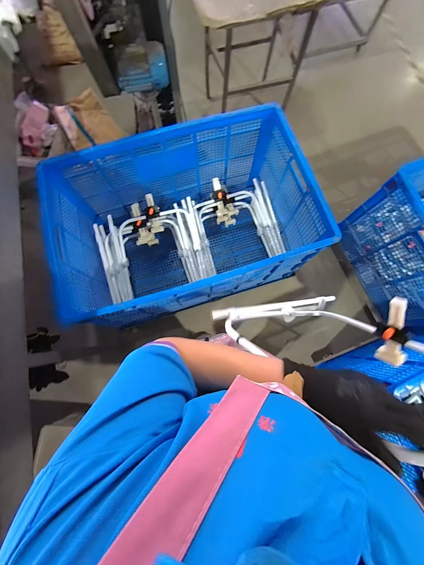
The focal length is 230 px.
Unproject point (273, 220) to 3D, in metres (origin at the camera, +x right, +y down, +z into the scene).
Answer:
(0.360, -0.366, 1.335)

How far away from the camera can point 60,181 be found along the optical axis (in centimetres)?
100.7

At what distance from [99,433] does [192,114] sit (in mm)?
2360

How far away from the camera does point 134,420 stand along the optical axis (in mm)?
200

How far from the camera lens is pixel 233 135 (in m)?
1.093

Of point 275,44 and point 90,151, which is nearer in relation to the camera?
point 90,151

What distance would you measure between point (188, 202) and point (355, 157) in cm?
144.5

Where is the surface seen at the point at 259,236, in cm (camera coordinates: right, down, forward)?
(30.0, -29.3, 143.1)

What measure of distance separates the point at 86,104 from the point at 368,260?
1.963 meters

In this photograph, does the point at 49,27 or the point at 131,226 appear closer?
the point at 131,226

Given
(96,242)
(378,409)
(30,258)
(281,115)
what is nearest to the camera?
(378,409)

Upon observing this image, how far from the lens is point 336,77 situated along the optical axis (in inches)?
76.31

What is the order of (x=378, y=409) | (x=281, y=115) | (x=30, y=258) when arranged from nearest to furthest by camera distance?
(x=378, y=409) < (x=281, y=115) < (x=30, y=258)

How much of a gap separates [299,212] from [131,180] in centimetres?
87.4

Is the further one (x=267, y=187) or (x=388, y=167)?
(x=388, y=167)

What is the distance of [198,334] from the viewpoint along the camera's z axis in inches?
56.48

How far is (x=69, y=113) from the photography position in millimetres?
1407

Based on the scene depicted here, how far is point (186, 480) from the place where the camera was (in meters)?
0.152

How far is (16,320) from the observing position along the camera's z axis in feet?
1.954

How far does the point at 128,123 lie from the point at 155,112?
543mm

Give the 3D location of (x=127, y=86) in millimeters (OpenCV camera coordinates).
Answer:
(-383, -893, 1032)

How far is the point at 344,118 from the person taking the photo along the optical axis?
69.76 inches

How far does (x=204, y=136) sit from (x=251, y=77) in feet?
4.215
